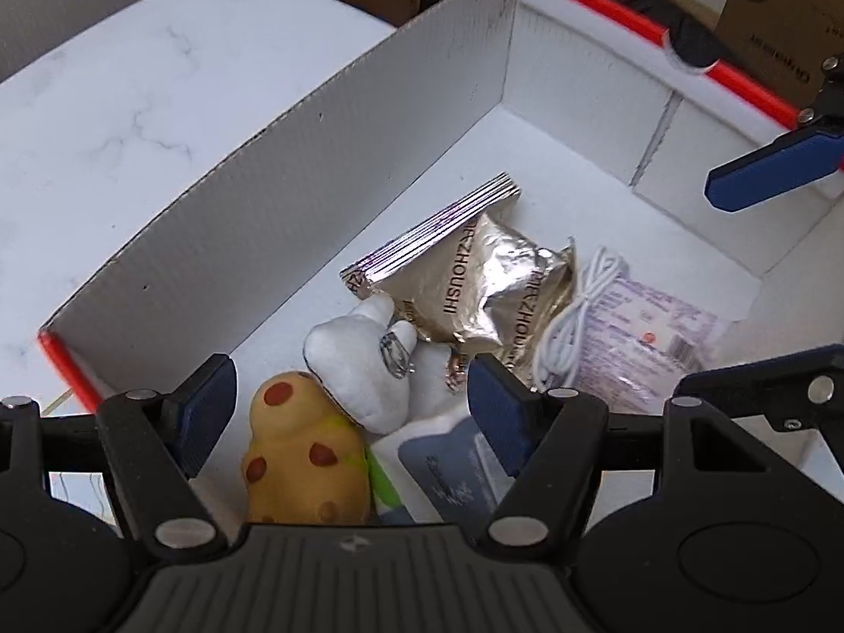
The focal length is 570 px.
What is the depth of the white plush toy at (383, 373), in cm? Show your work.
Actual size ≈ 4.4 cm
Edge pixels: (336, 317), (409, 404)
Apparent size = √((409 − 336)² + (404 − 317)²) = 114 px
Depth = focal length × actual size ÷ apparent size = 570 × 4.4 ÷ 114 = 22.0 cm
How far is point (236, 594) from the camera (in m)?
0.048
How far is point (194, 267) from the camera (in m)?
0.210
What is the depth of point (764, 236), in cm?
24.5
